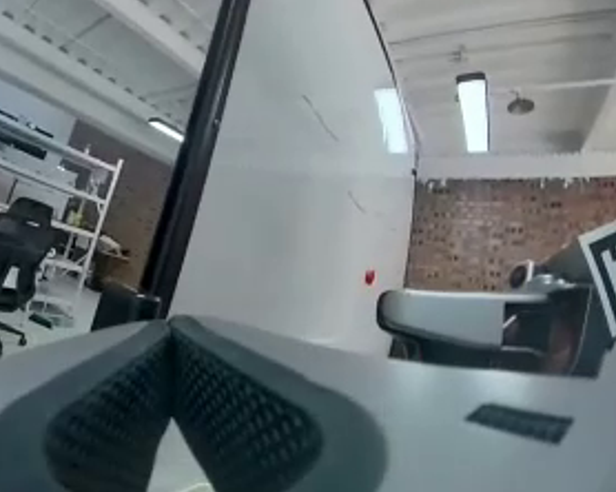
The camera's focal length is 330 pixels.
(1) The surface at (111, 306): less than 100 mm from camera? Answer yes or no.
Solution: No
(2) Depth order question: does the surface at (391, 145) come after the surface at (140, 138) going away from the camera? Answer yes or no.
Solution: No
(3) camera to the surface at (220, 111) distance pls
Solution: 250 mm
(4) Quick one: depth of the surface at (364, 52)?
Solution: 672 mm
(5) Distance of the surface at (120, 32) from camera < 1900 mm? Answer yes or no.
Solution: No
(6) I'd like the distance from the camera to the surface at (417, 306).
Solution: 214 mm
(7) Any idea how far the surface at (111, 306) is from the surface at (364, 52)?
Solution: 707 mm
